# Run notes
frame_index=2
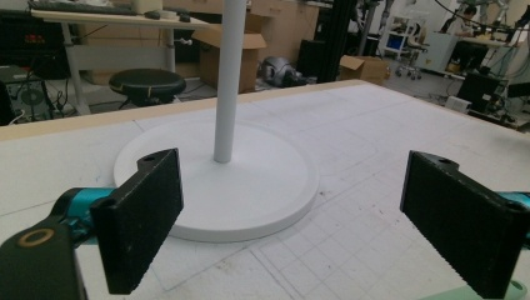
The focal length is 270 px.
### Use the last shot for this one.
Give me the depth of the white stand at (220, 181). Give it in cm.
25.6 centimetres.

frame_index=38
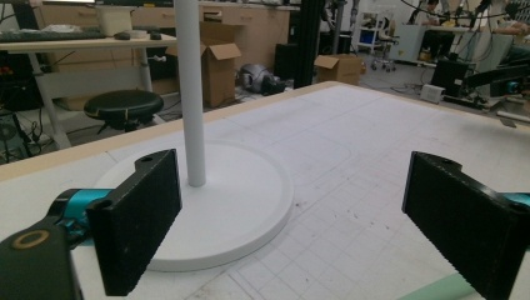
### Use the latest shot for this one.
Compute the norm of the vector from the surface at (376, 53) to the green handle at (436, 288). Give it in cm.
546.6 centimetres.

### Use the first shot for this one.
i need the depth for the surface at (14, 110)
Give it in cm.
125.6 centimetres.

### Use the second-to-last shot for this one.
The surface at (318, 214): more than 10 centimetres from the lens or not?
Yes.

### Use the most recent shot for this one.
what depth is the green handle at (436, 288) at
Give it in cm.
20.3 centimetres.

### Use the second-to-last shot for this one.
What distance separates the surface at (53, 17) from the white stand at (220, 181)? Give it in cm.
139.2 centimetres.

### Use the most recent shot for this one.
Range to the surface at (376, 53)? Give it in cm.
496.0 centimetres.

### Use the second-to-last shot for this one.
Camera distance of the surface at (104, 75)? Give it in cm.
217.2 centimetres.

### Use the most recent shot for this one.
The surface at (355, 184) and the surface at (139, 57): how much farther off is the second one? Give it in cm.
153.6 centimetres.

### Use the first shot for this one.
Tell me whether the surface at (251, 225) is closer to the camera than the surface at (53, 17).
Yes.

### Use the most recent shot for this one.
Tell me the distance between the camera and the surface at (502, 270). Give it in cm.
6.1 centimetres.

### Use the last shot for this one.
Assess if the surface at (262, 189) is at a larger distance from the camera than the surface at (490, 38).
No.

